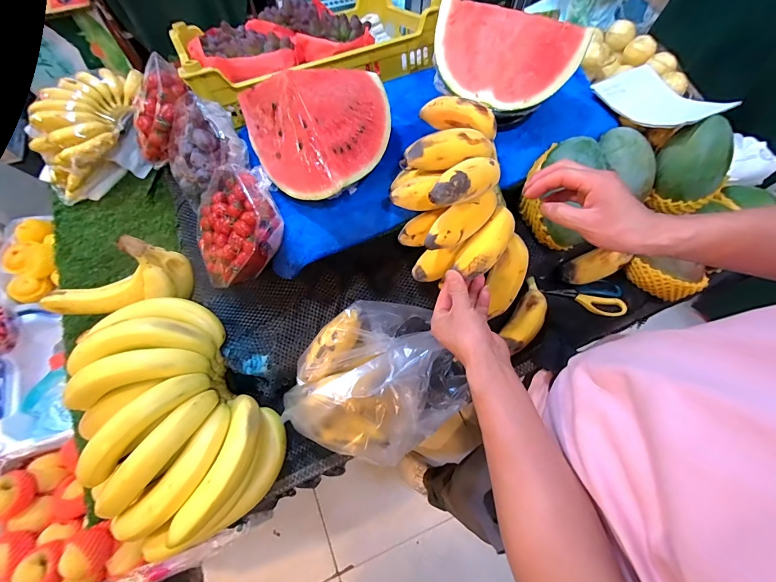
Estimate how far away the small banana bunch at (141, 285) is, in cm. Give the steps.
Endpoints: (39, 302), (193, 273)
Real size ~ 22.6 cm
Size in pixels = sqrt((193 - 39)**2 + (302 - 273)**2) = 157 px
Focal length ~ 350 px
Depth = focal length * real size / size in pixels = 350 * 22.6 / 157 = 50.4 cm
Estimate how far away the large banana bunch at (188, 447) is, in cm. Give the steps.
Endpoints: (101, 318), (230, 526)
Real size ~ 29.8 cm
Size in pixels = sqrt((230 - 101)**2 + (526 - 318)**2) = 245 px
Depth = focal length * real size / size in pixels = 350 * 29.8 / 245 = 42.6 cm
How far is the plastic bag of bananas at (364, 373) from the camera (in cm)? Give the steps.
Endpoints: (295, 429), (431, 312)
Real size ~ 24.0 cm
Size in pixels = sqrt((431 - 295)**2 + (429 - 312)**2) = 179 px
Depth = focal length * real size / size in pixels = 350 * 24.0 / 179 = 46.9 cm
